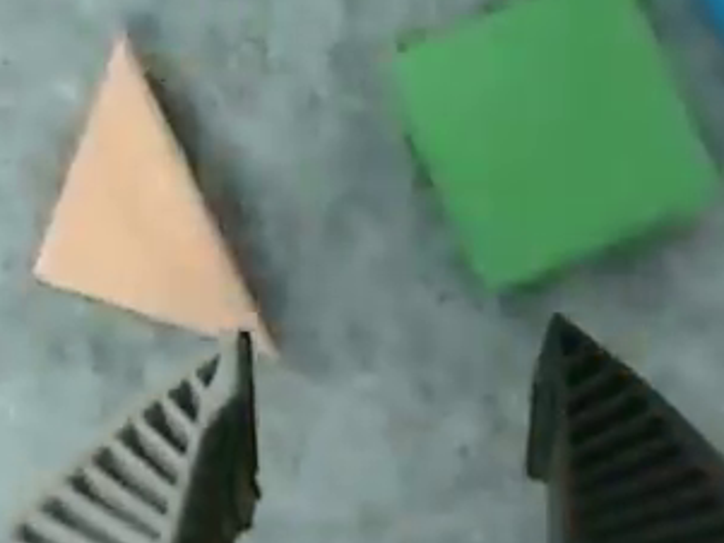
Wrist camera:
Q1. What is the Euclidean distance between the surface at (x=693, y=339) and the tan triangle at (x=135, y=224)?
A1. 3.2 inches

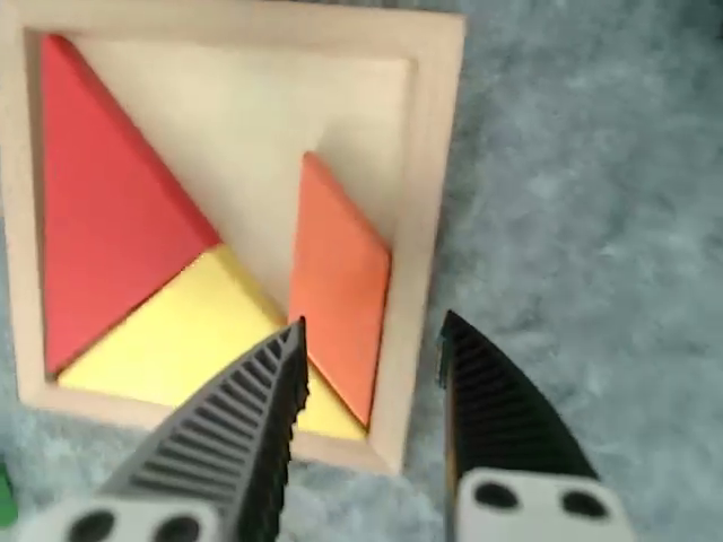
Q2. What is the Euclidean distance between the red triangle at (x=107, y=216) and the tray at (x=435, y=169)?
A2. 3.5 inches

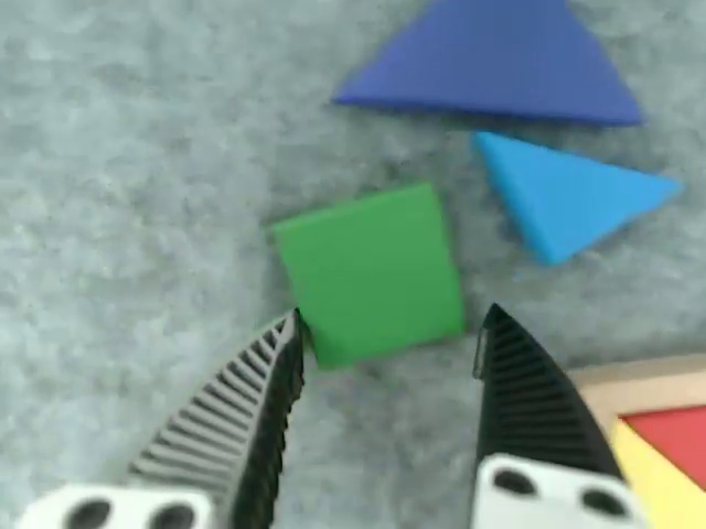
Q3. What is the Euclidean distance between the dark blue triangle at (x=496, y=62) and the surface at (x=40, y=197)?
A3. 3.9 inches

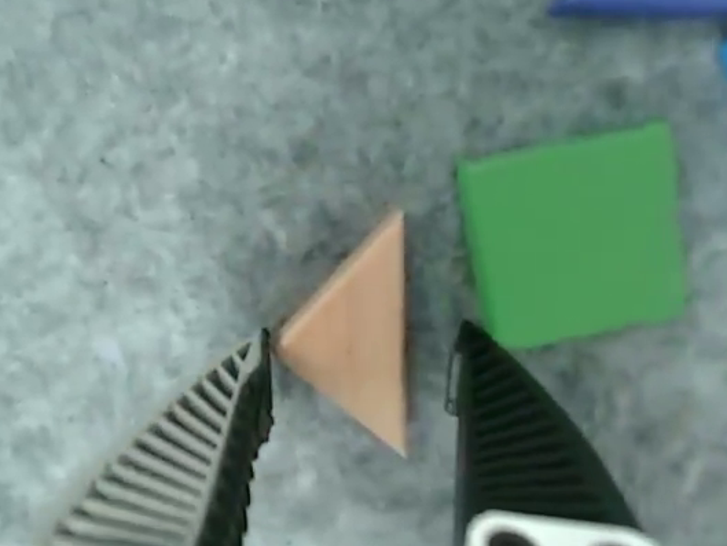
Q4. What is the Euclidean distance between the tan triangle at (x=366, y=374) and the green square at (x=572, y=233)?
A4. 1.7 inches

